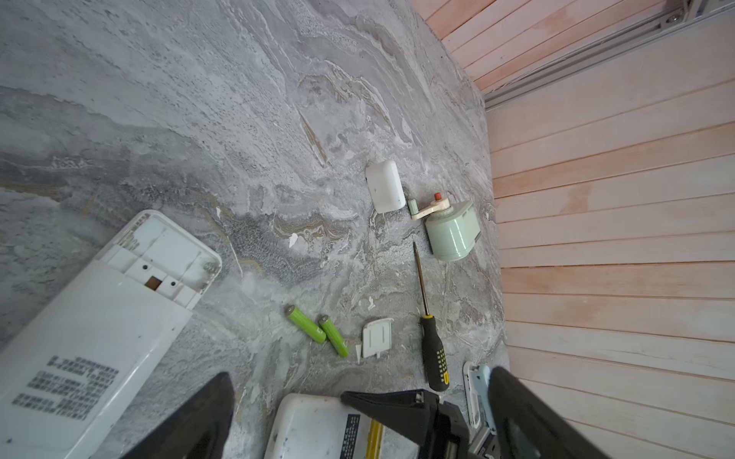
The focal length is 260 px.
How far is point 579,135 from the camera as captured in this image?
620 mm

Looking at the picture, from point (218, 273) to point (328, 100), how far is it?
7.62 inches

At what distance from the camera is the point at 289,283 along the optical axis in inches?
8.59

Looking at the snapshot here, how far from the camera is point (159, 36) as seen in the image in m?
0.166

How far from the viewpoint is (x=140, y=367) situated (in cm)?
13.4

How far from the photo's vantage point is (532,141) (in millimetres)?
681

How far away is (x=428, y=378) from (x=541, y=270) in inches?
19.89

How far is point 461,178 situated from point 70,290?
54.9cm

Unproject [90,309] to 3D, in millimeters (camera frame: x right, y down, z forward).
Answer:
(-128, 32, 122)

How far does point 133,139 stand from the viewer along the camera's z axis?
0.152 metres

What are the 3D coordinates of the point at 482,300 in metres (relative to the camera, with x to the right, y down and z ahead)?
(0.265, 0.128, 0.551)

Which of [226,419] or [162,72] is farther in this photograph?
[162,72]

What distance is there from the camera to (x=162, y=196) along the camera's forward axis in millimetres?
160

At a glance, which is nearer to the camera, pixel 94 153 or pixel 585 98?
pixel 94 153

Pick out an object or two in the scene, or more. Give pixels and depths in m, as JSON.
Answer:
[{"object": "yellow strip", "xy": [373, 437], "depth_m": 0.251}, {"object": "larger white plastic remote control", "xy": [100, 318], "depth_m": 0.124}]

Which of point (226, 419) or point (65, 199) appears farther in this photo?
point (65, 199)

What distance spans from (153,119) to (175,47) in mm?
52

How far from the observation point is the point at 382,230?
31.7 cm
